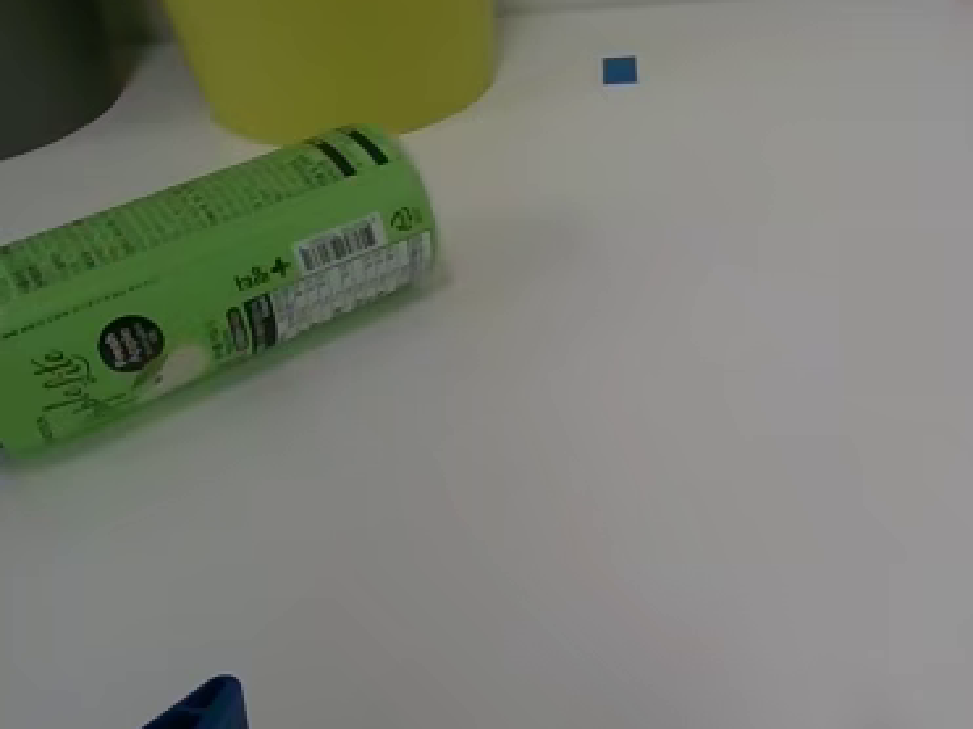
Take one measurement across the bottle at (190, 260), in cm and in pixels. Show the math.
Real size ~ 6.3 cm
Endpoints: (165, 190), (230, 367)
Size in pixels = sqrt((230 - 165)**2 + (367 - 190)**2) = 189 px
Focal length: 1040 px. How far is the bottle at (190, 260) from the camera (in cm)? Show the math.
Distance from the camera = focal length * real size / size in pixels = 1040 * 6.3 / 189 = 34.7 cm
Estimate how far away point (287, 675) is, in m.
0.270
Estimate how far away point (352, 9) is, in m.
0.473
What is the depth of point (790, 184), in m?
0.465
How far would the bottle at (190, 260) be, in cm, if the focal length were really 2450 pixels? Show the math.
Distance from the camera = focal length * real size / size in pixels = 2450 * 6.3 / 189 = 81.7 cm
